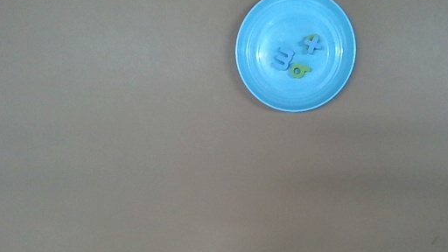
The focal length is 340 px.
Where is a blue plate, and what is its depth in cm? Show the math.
Pixel: (297, 40)
Endpoints: (252, 93), (339, 6)
Size in the image = sqrt((339 - 252)^2 + (93 - 6)^2) = 123 px
True size: about 19.9 cm
Depth = focal length * true size / size in the image = 340 * 19.9 / 123 = 55.0 cm
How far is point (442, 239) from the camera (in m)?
0.647
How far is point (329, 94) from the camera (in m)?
0.579
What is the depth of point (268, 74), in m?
0.591
